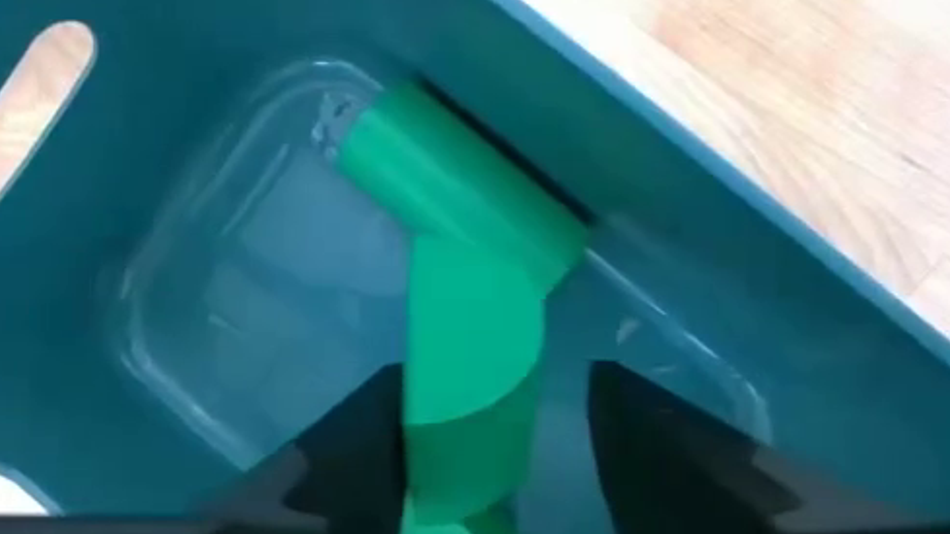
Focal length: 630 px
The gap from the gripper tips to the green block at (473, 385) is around 0.03m.
